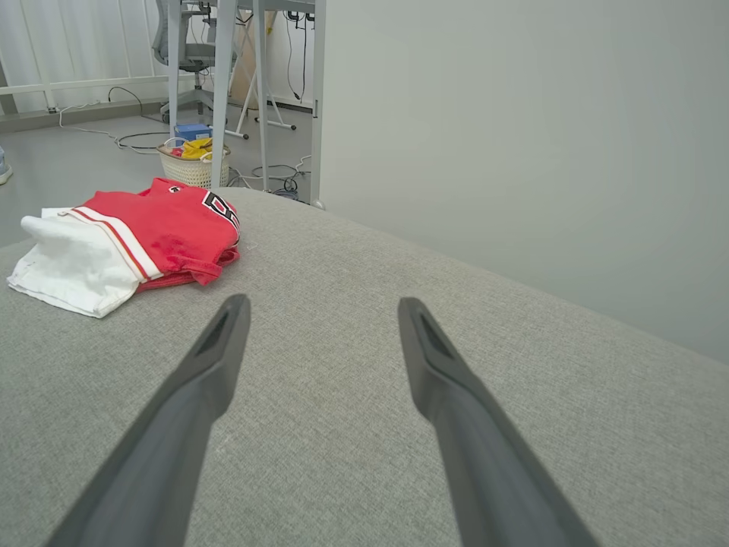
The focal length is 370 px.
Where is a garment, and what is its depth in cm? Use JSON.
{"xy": [130, 244], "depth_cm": 33.5}
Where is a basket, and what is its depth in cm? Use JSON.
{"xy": [184, 169], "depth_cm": 150.1}
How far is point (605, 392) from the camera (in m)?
0.25
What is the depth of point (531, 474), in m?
0.06
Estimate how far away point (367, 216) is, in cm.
77.6
